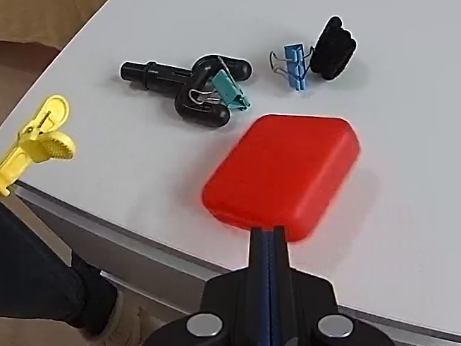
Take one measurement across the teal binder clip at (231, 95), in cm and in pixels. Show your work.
True size ~ 2.9 cm
Endpoints: (216, 73), (242, 111)
Apparent size = sqrt((242 - 216)**2 + (111 - 73)**2) = 46 px
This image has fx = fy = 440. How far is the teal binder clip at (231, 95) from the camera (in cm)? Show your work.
Depth = focal length * true size / apparent size = 440 * 2.9 / 46 = 27.7 cm
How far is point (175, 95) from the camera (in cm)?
25.9
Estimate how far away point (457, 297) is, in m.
0.179
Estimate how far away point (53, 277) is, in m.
0.436
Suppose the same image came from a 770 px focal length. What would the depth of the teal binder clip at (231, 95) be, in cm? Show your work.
Depth = focal length * true size / apparent size = 770 * 2.9 / 46 = 48.5 cm
